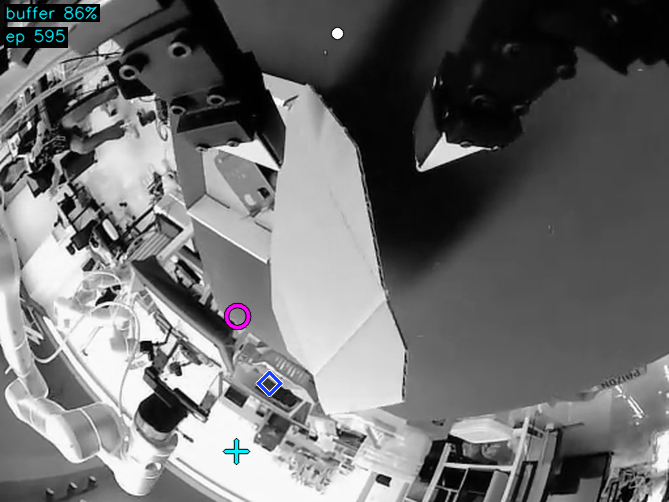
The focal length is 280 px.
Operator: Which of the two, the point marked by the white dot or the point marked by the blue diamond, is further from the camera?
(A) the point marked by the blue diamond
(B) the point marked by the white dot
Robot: (A)
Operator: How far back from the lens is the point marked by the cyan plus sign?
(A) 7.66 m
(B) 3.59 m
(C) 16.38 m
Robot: (B)
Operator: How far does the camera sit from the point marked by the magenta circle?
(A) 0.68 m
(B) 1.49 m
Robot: (A)
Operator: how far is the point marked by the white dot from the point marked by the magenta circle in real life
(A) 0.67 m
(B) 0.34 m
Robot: (A)
